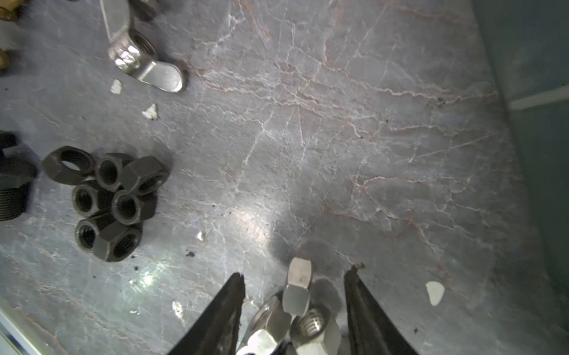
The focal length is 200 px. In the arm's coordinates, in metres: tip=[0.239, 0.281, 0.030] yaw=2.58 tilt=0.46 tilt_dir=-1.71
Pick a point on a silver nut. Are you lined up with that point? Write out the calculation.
Silver nut: at (269, 324)
Where the gripper would land: (292, 278)
Offset right in the picture ~ -0.011 m
Offset up in the picture ~ -0.022 m
Picture right, in the arm's axes = (cos(yaw), sin(yaw)) = (cos(2.58), sin(2.58)) = (-0.846, 0.533)
Picture up, in the arm's axes = (-sin(yaw), cos(yaw)) = (-0.533, -0.846)
Move = offset right * picture right + offset up * picture up = -0.011 * (-0.846, 0.533) + (-0.022) * (-0.533, -0.846) = (0.021, 0.013) m
Goal = tip + move = (0.239, 0.281) + (0.021, 0.013) = (0.260, 0.294) m
Distance to move = sqrt(0.021**2 + 0.013**2) = 0.025 m
Lined up (within 0.02 m)? 0.025 >= 0.02, so no
